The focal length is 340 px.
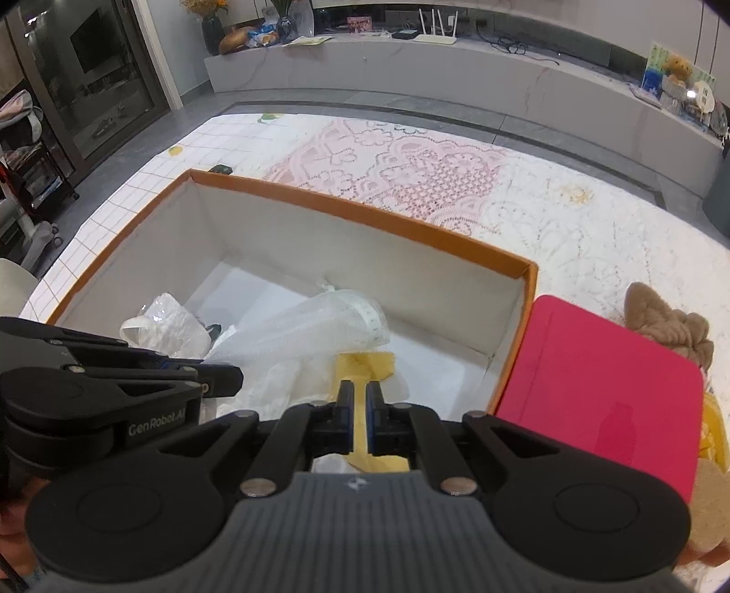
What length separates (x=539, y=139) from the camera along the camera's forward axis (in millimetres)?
1150

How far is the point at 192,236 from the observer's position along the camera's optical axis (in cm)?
29.9

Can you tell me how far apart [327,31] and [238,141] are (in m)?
1.616

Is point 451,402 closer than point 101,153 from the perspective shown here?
Yes

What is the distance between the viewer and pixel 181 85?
175.4 centimetres

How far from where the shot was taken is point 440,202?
36.1cm

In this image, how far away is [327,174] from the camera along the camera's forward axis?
0.415m

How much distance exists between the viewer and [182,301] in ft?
1.042

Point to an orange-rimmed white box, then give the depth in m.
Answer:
(365, 215), 0.207 m

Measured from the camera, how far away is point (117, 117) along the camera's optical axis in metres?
1.565

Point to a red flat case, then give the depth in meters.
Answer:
(593, 392), 0.122 meters

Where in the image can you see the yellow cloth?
[365, 365]

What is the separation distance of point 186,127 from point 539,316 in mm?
2113

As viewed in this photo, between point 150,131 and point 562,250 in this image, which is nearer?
point 562,250

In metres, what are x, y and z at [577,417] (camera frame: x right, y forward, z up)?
(0.090, 0.118, -0.046)

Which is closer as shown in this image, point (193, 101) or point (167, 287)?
point (167, 287)

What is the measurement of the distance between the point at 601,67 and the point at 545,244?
62.68 inches

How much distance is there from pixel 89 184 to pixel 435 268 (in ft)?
7.267

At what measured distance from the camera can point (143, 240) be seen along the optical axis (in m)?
0.249

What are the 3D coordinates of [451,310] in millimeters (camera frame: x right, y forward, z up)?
(59, 228, -2)

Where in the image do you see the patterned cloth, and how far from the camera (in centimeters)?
(570,256), 30.6 centimeters
